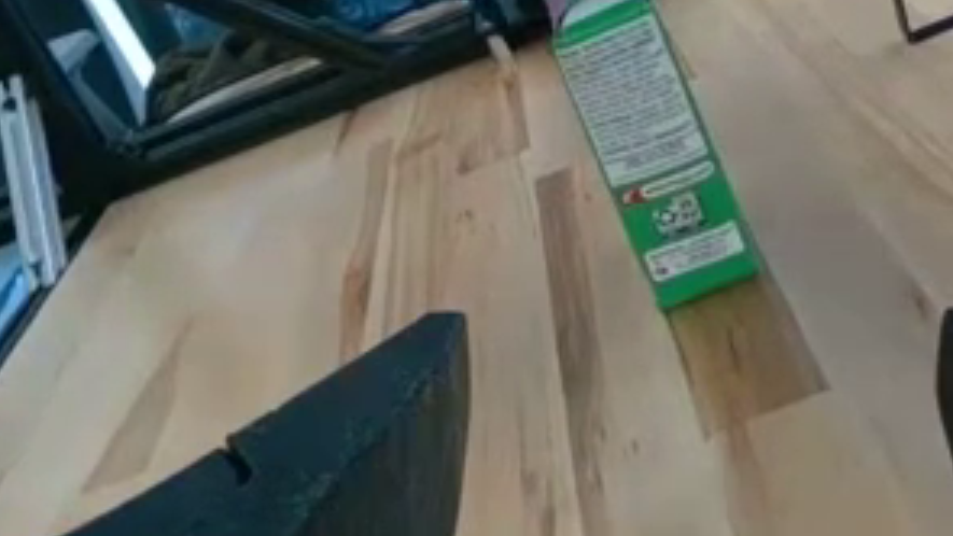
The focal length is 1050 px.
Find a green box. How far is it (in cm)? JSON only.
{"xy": [644, 124], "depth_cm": 36.6}
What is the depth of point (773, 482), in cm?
31.2
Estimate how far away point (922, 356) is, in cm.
33.6
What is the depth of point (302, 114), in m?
0.755
